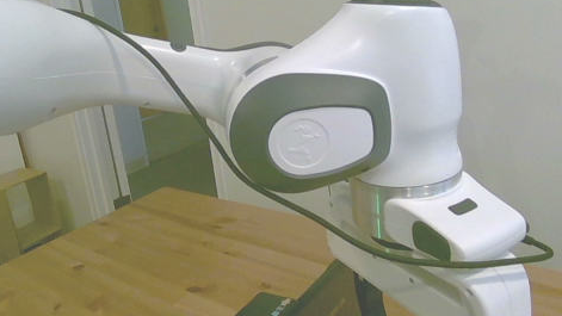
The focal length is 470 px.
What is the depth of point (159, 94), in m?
0.41
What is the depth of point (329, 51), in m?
0.32
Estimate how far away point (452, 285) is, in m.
0.34
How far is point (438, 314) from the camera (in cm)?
35.7
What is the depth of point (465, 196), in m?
0.34
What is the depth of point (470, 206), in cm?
33.0
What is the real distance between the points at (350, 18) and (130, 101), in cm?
19.8
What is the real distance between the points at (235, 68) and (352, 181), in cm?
13.4
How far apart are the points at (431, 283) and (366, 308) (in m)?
0.12
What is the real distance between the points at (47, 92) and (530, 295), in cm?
35.7
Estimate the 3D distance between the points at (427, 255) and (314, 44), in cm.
17.1
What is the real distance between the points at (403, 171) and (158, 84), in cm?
21.2
